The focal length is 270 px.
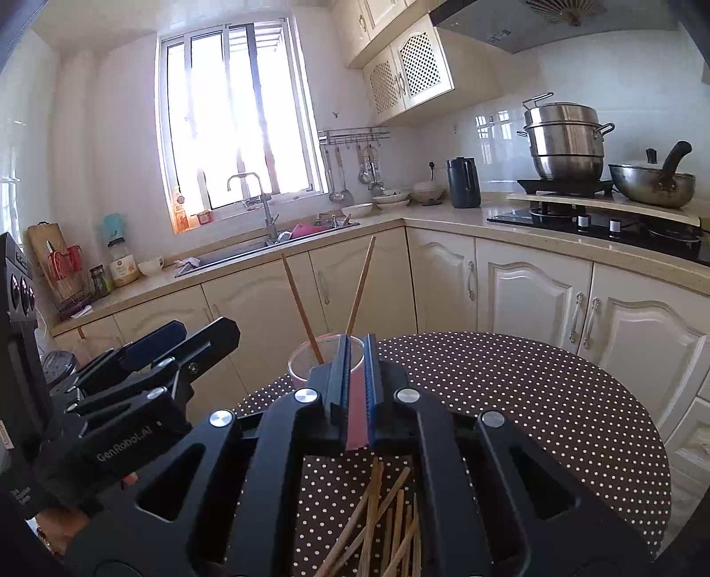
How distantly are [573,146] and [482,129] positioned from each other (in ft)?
2.504

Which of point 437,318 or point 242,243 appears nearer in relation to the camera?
point 437,318

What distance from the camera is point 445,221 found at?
0.917 metres

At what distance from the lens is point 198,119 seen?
4.009 feet

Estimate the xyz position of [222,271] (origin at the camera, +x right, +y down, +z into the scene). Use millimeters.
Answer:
(-477, -8, 888)

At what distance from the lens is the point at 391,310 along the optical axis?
1.205 meters

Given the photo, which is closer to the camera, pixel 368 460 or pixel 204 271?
pixel 368 460

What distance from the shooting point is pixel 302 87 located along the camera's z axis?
1370 millimetres

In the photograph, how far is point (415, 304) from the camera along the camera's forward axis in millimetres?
1254

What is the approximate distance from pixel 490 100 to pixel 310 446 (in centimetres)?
150.2

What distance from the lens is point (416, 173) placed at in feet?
5.624

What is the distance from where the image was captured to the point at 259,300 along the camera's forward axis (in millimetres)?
964

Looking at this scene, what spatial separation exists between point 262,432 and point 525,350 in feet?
1.293

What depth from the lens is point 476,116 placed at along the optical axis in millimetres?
1181

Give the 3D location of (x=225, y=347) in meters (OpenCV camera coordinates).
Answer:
(-0.067, 0.038, 0.124)

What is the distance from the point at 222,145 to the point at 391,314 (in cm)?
132.3

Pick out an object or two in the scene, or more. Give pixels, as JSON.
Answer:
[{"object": "cup", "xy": [306, 364]}, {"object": "loose chopsticks", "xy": [372, 513]}]
